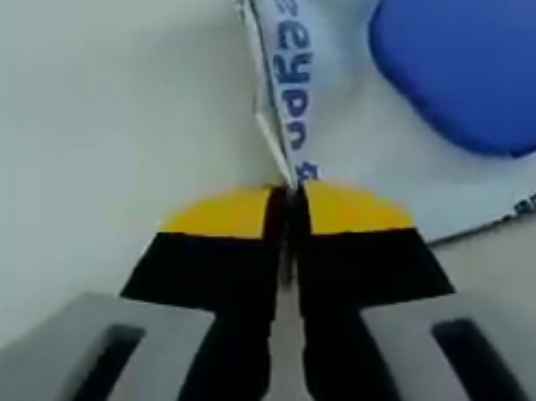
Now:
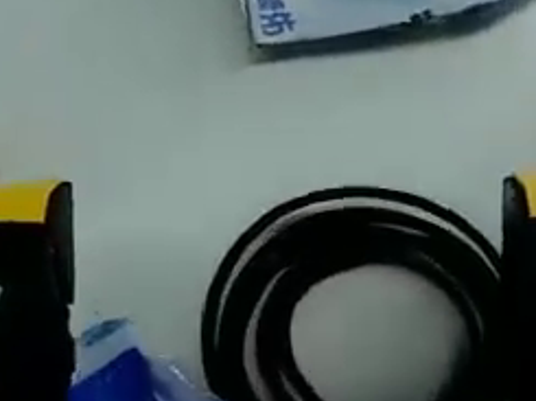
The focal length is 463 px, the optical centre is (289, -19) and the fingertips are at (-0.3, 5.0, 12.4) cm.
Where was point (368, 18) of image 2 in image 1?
[459, 211]
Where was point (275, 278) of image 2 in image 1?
out of view
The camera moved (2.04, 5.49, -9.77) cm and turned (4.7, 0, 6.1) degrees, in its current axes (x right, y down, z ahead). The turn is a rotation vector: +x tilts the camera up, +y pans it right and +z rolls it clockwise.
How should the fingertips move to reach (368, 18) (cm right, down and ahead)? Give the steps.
Match in image 1: (459, 211)
Lens distortion: too large to triangulate
Estimated depth ≈ 20.9 cm
Right of the camera = (x − centre x) × depth / focal length = (368 − 289) × 20.9 / 463 = 3.6 cm
Down from the camera = (y − centre y) × depth / focal length = (18 − (-19)) × 20.9 / 463 = 1.7 cm
Offset = (right, down, depth) − fingertips = (3.6, 1.7, 20.9) − (-0.3, 5.0, 12.4) = (3.9, -3.3, 8.5) cm
Between the fingers? no
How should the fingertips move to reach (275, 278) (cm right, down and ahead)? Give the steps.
Match in image 1: out of view, so can't triangulate
Estimated depth ≈ 13.4 cm
Right of the camera ≈ -0.5 cm
Down from the camera ≈ 10.1 cm
Offset = (right, down, depth) − fingertips = (-0.5, 10.1, 13.4) − (-0.3, 5.0, 12.4) = (-0.2, 5.1, 1.0) cm
Between the fingers? no
